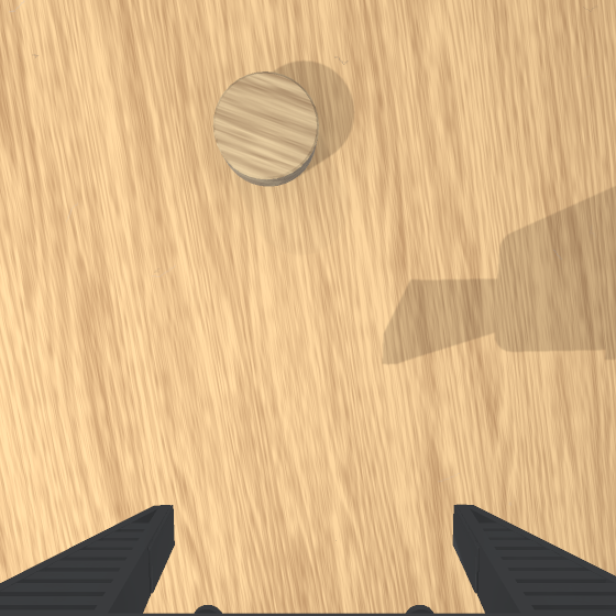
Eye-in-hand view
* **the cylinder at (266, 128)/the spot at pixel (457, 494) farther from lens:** the spot at pixel (457, 494)
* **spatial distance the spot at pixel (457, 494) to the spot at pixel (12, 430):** 19.6cm
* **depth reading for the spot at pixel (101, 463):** 24.8cm
